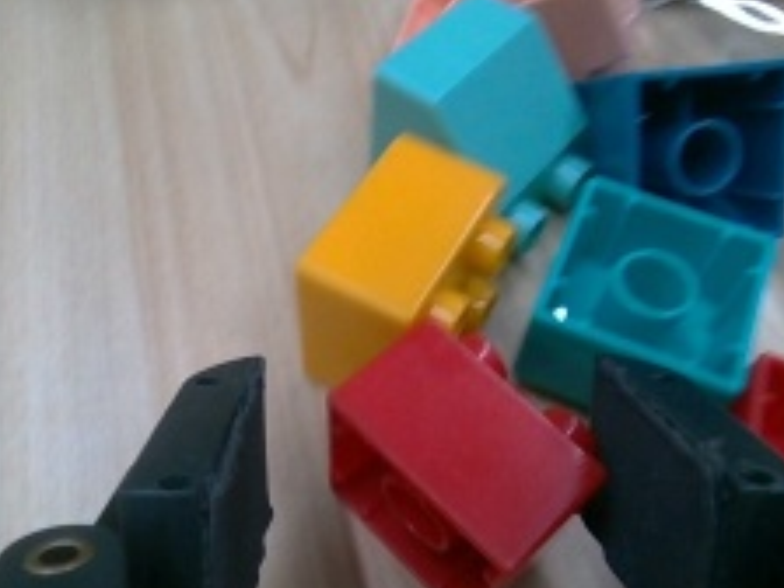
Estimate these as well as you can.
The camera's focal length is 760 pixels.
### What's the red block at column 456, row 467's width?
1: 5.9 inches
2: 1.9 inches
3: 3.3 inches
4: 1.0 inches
4

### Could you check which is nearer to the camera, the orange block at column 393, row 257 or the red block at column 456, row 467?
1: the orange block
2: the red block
2

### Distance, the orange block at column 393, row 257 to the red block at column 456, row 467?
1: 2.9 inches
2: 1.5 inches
2

